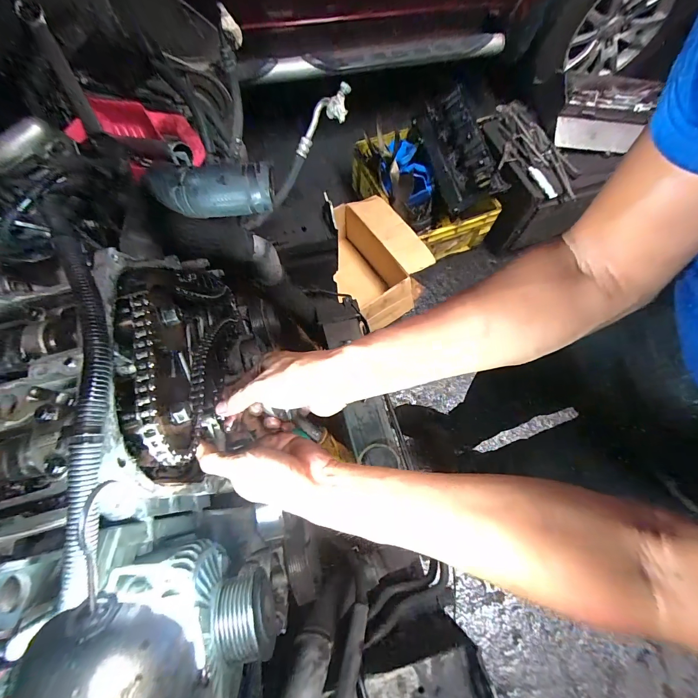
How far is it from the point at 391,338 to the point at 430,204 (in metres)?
1.376

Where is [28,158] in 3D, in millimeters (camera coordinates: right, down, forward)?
(-338, -201, 363)

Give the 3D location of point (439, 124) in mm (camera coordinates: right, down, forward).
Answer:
(401, -994, 1520)

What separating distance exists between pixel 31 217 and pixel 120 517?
0.294 m

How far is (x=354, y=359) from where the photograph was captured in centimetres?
31.5

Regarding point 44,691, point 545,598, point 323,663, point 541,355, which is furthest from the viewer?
point 323,663

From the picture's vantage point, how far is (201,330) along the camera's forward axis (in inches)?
19.43

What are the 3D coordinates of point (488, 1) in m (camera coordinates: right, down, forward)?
(0.603, -1.505, 1.487)

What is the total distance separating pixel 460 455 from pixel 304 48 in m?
1.645

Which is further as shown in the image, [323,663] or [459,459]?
[459,459]

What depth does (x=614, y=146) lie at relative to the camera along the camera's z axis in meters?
1.313

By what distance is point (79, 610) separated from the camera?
0.156 meters

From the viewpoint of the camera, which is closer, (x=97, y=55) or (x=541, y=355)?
(x=541, y=355)

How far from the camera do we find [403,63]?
1.566 metres

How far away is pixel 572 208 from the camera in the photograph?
133.6cm

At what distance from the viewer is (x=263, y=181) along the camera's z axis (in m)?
0.313

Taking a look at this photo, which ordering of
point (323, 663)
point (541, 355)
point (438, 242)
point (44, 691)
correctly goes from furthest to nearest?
point (438, 242) → point (323, 663) → point (541, 355) → point (44, 691)

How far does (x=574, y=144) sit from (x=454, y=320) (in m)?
1.466

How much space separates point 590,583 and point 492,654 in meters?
1.057

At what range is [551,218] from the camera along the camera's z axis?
4.501 feet

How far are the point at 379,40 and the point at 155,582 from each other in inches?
76.86

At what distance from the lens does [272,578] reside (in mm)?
522

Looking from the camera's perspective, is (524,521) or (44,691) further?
(524,521)
